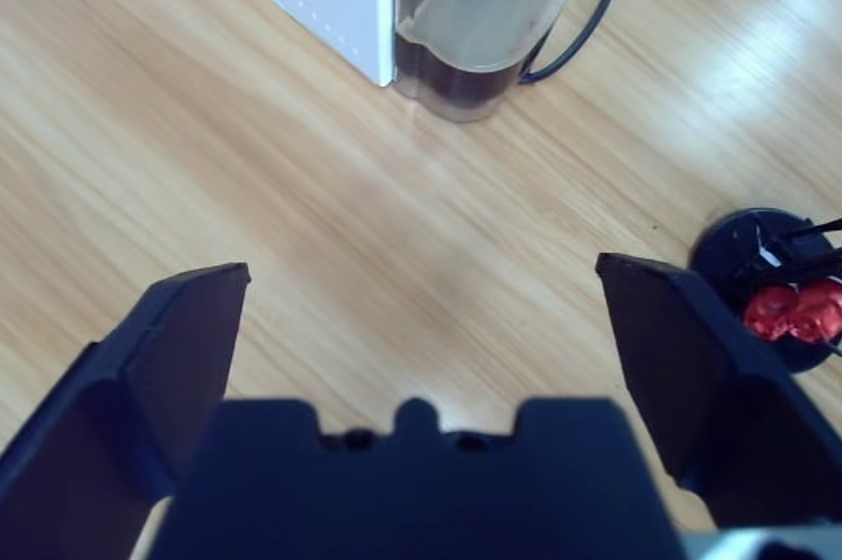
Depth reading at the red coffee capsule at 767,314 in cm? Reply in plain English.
Maybe 27.3 cm.

